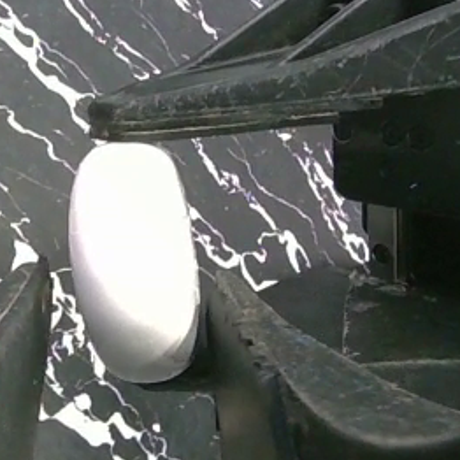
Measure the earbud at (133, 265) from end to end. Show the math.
Real size ≈ 4.5 cm
Edge pixels: (114, 144), (153, 382)
Size in pixels = √((153 − 114)² + (382 − 144)²) = 241 px
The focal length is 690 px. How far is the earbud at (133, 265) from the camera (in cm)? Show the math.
Depth = focal length × real size ÷ size in pixels = 690 × 4.5 ÷ 241 = 12.9 cm
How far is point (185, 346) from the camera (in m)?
0.126
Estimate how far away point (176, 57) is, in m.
0.429
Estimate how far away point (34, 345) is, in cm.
12.5
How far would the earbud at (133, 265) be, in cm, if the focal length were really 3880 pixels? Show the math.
Depth = focal length × real size ÷ size in pixels = 3880 × 4.5 ÷ 241 = 72.4 cm
